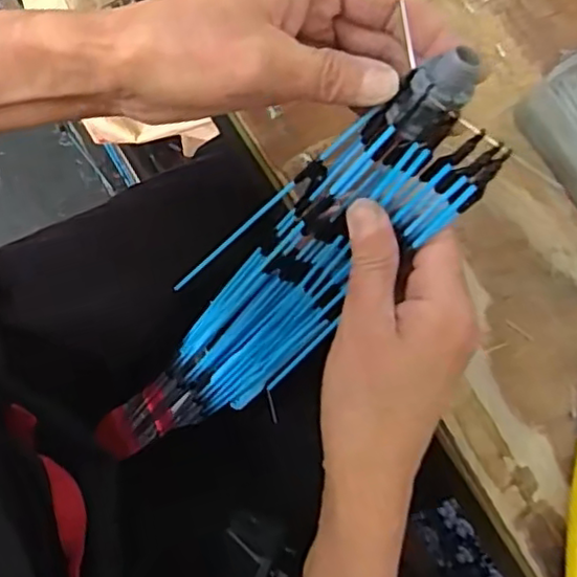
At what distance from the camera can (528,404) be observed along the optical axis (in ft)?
1.314

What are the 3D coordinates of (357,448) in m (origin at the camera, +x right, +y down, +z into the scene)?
(0.027, 0.068, 0.298)

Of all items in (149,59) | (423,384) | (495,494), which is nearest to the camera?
(149,59)

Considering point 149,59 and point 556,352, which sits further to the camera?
point 556,352

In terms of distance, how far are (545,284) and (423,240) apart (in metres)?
0.147

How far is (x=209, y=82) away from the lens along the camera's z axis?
25.6cm

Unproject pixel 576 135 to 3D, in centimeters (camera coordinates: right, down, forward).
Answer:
(16.1, -8.8, 41.7)

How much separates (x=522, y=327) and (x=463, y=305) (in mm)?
127

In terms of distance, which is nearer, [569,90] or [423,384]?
[423,384]

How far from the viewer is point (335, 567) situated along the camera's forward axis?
0.302 metres

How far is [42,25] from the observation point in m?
0.263

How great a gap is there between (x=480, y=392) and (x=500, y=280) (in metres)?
0.068

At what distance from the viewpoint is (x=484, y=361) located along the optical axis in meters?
0.397

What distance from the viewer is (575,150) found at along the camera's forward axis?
41.8 cm

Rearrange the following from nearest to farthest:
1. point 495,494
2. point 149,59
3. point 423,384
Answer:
point 149,59 < point 423,384 < point 495,494

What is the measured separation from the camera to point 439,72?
263 millimetres

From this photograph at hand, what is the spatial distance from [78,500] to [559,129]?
1.253ft

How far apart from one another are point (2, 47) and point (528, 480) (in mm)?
345

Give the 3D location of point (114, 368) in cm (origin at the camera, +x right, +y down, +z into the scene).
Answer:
(-12.4, 5.6, 45.9)

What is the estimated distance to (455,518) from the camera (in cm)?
101.9

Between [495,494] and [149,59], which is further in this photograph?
[495,494]

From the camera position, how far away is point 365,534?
299 mm

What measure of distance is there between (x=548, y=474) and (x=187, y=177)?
11.56 inches
